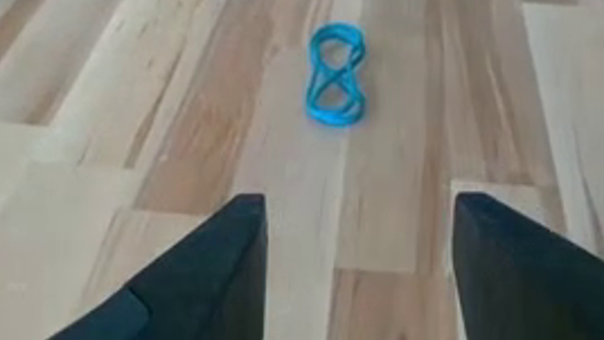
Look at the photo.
<question>The spot at (233, 79) or the spot at (294, 199), farther from camera?
A) the spot at (233, 79)
B) the spot at (294, 199)</question>
<answer>A) the spot at (233, 79)</answer>
<question>What's the z-distance of the spot at (251, 70) from the camera?
A) 355 mm
B) 1353 mm
C) 693 mm</question>
<answer>A) 355 mm</answer>
<question>At what distance from the camera does the spot at (5, 154) appear?
A) 314 mm
B) 221 mm
C) 447 mm</question>
<answer>A) 314 mm</answer>
<question>From the camera, how far is the spot at (52, 82)?
A) 1631 mm
B) 351 mm
C) 756 mm
D) 3517 mm</question>
<answer>B) 351 mm</answer>
